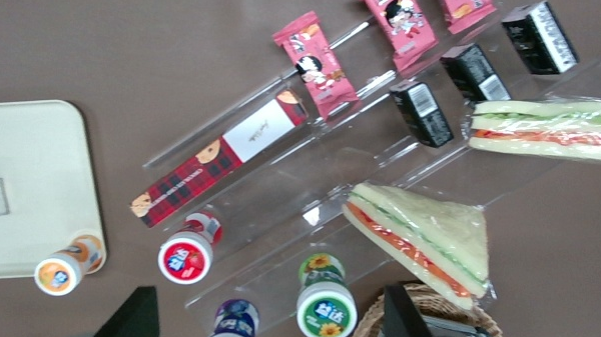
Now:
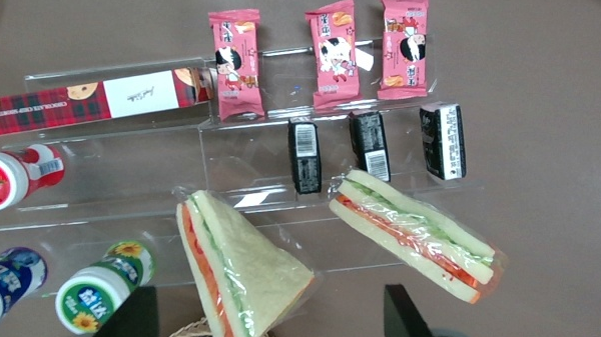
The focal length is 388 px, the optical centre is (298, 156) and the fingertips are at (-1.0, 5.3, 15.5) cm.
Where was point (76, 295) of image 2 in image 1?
[313, 312]
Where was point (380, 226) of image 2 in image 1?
[534, 139]
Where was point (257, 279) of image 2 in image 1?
[452, 232]
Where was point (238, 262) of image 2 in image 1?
[431, 225]
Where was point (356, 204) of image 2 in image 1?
[498, 131]
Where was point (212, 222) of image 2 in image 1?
[387, 204]
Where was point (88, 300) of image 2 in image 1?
[325, 312]
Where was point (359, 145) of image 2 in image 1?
[469, 81]
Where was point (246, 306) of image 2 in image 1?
[461, 256]
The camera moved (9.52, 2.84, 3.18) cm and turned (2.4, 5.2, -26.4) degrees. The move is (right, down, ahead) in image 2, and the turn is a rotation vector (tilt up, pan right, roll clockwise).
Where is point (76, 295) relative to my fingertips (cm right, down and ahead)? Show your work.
Match in image 1: (313, 312)
Lens distortion: small
With the camera's turn undone = (313, 312) rotated by (-2.4, -5.2, 26.4) degrees = (202, 314)
Parallax in x = 202 - 76 = 126 px
Pixels from centre = 202 - 298 = -96 px
Depth = (focal length * move right - pixels from centre * move ahead) / parallax = (388 * 9.52 - (-96) * 3.18) / 126 = (3693.76 - (-305.28)) / 126 = 3999.04 / 126 = 31.7 cm
Right of the camera ~ -18.4 cm
Down from the camera ~ 11.5 cm
Offset = (right, down, depth) - fingertips = (-18.4, 11.5, 31.7) - (-1.0, 5.3, 15.5) = (-17.4, 6.2, 16.2) cm
Between the fingers? no
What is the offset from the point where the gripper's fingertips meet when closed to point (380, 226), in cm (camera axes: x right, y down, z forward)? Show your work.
Match in image 1: (534, 139)
Lens distortion: small
With the camera's turn undone = (534, 139) rotated by (-2.4, -5.2, 26.4) degrees = (471, 249)
Parallax in x = 471 - 380 = 91 px
Pixels from centre = 471 - 298 = 173 px
Depth = (focal length * move right - pixels from centre * move ahead) / parallax = (388 * 9.52 - 173 * 3.18) / 91 = (3693.76 - 550.14) / 91 = 3143.62 / 91 = 34.5 cm
Right of the camera = (x - centre x) * depth / focal length = (380 - 298) * 34.5 / 388 = 7.3 cm
Down from the camera = (y - centre y) * depth / focal length = (226 - 156) * 34.5 / 388 = 6.2 cm
Offset = (right, down, depth) - fingertips = (7.3, 6.2, 34.5) - (-1.0, 5.3, 15.5) = (8.3, 0.9, 19.0) cm
Between the fingers? no
